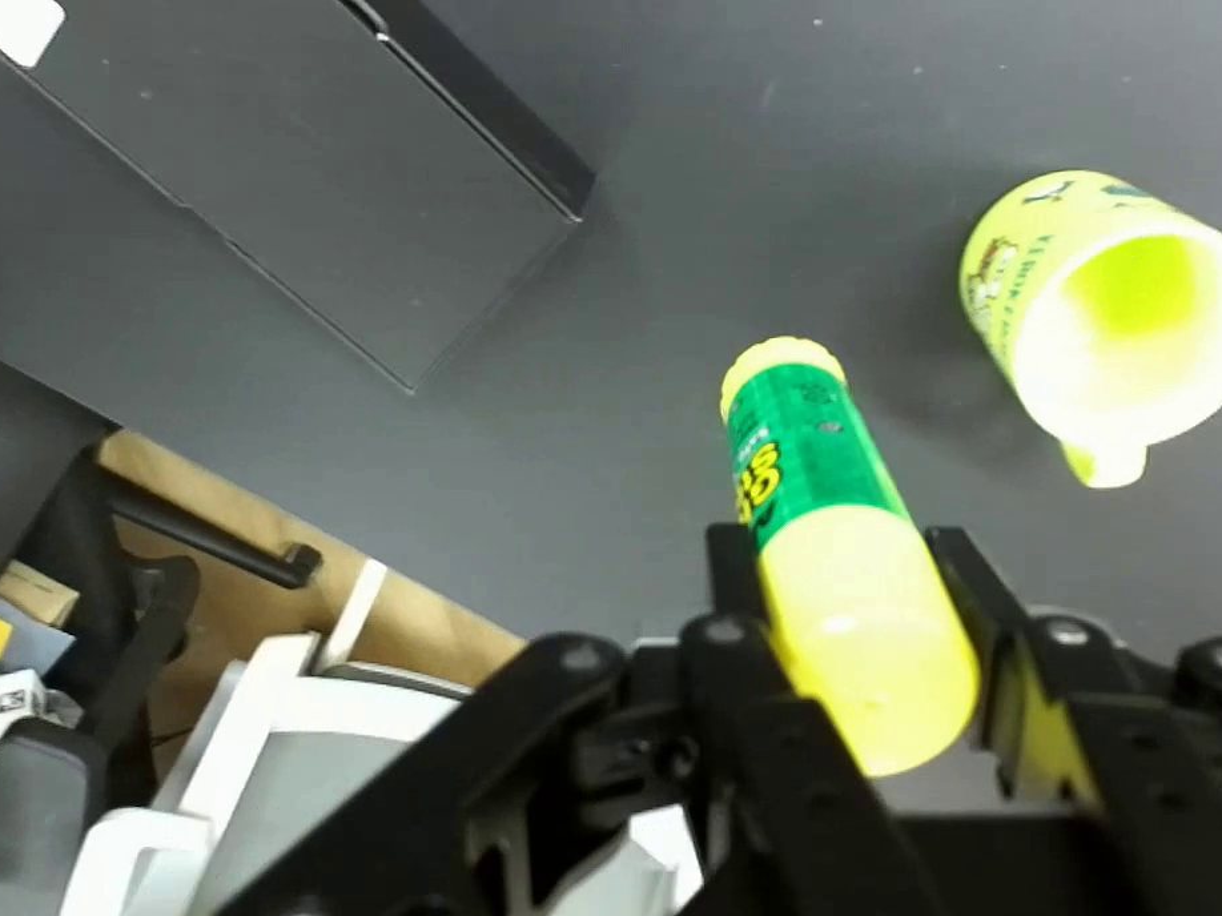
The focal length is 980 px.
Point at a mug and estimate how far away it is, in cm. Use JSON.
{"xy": [1109, 290], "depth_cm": 40.8}
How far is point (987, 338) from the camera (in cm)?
41.2
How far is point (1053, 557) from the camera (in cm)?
51.5
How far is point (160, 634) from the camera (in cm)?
95.1
